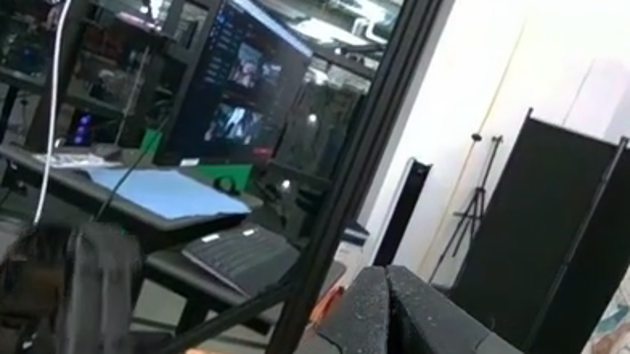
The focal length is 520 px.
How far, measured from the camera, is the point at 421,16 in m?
0.731

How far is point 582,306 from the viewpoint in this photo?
2.606m

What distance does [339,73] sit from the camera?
3.786 m

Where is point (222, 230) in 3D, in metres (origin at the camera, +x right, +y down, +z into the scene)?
(-0.233, 0.137, 1.325)

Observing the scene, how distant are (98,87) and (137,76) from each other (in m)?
0.252

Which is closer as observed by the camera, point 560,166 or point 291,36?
point 291,36

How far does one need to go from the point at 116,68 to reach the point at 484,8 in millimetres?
2353

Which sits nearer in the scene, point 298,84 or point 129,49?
point 298,84

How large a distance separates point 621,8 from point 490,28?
0.861 metres

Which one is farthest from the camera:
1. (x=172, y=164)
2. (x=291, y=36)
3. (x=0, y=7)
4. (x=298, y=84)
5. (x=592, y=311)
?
(x=0, y=7)

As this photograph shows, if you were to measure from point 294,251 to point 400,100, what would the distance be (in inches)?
30.59

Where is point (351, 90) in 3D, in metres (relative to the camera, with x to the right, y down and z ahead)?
(0.267, -0.624, 3.819)

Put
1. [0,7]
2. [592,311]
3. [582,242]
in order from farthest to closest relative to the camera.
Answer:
[0,7], [582,242], [592,311]

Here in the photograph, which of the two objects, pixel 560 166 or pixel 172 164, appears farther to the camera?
pixel 560 166

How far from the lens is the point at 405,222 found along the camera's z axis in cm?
335.0

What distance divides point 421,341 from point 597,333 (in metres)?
2.711

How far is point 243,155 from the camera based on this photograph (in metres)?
1.354

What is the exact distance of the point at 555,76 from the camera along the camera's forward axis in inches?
131.78

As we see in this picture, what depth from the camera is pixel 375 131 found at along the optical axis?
29.24 inches

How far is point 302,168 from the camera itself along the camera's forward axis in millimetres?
3902

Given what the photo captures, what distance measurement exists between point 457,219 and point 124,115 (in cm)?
232.4

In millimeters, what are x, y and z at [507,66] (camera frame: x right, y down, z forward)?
(1242, -709, 3336)

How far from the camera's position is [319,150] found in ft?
12.814
